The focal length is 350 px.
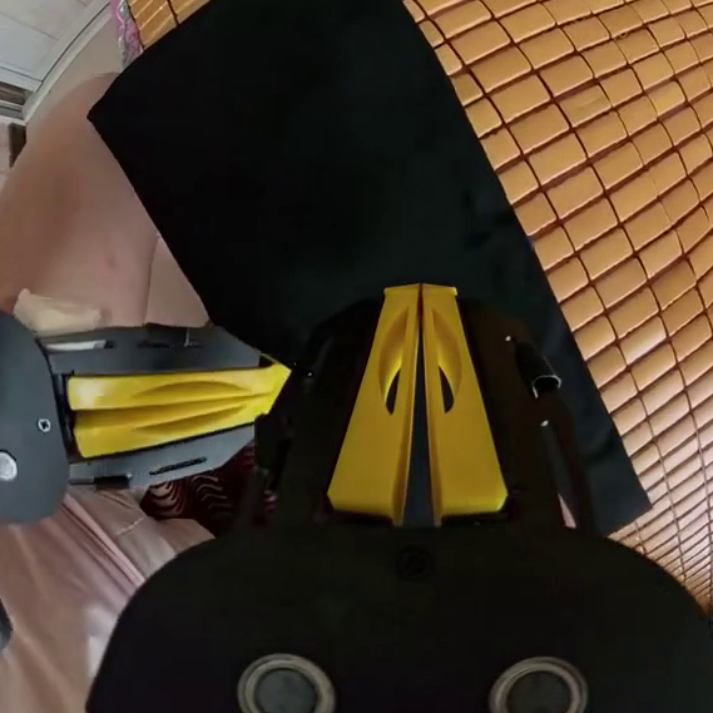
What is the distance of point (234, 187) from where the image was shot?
198mm

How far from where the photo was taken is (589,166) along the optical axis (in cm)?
15.8

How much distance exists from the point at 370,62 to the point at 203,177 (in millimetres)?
128

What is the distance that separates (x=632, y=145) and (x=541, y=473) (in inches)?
8.66

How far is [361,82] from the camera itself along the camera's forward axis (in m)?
0.165

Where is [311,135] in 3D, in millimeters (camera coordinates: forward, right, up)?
(180, -31, 127)

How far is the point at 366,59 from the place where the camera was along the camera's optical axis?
160 millimetres

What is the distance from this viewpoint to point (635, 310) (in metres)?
0.178

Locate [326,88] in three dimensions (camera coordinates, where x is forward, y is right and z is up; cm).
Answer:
(16.9, -2.4, 15.5)

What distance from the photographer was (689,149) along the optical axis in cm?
13.8

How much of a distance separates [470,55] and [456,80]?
21mm

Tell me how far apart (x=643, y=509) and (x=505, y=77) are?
343mm

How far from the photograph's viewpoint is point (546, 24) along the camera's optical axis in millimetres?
131

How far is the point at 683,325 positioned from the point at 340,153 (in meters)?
0.257

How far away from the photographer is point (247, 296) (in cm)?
21.9

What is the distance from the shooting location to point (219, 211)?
20.5cm

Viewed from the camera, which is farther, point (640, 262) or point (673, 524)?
point (673, 524)

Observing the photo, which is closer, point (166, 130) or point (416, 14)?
point (416, 14)

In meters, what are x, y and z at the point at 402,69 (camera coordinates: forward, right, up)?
(0.159, 0.022, 0.165)

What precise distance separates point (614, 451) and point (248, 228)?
0.292 meters
